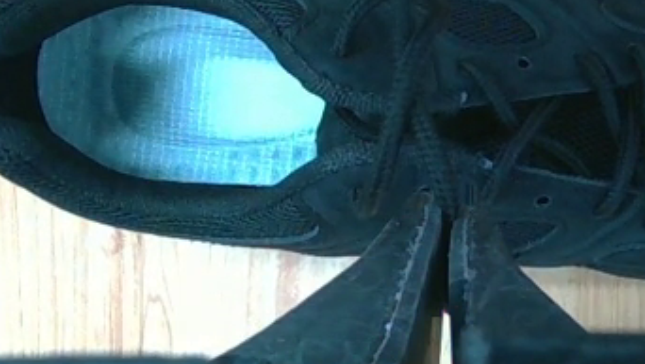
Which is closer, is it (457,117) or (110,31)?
(457,117)

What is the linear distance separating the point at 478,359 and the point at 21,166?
18.9cm

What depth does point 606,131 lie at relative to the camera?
0.195 meters

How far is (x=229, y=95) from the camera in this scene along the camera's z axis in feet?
0.841

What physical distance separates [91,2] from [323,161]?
7.5 cm

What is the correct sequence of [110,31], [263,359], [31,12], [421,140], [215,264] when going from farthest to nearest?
[215,264] > [110,31] > [31,12] > [421,140] > [263,359]

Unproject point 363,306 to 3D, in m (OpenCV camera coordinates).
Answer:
(0.005, 0.014, 0.096)

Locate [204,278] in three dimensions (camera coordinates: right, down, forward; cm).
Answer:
(-4.1, 3.5, 31.7)

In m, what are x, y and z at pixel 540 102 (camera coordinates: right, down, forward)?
(0.053, -0.019, 0.192)

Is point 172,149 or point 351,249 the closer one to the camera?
point 351,249

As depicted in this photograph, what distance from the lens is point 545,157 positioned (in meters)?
0.192

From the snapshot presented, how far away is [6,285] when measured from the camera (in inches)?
13.48

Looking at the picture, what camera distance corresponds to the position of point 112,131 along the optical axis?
261mm

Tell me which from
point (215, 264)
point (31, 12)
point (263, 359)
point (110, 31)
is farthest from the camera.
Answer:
point (215, 264)

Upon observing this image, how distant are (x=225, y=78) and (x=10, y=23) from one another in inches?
2.70

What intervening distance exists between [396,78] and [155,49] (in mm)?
98

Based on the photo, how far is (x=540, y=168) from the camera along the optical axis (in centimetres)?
19.0

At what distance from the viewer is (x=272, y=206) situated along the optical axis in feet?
0.655

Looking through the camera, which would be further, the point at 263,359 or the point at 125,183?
the point at 125,183

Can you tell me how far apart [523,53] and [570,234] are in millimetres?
48

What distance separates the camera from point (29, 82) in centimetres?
21.9

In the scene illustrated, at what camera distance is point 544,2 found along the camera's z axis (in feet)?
0.672

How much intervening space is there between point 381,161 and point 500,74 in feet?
0.124
